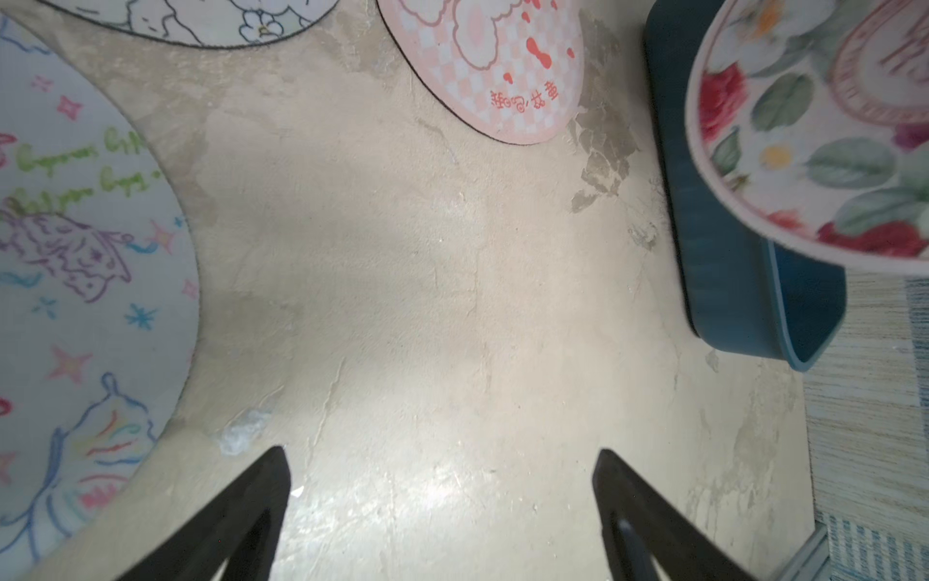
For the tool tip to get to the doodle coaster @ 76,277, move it 0.121m to the left, 0.042m up and 0.032m forward.
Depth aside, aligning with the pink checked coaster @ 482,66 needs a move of 0.020m to the right and 0.109m up.
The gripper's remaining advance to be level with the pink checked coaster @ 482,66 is 0.171m.
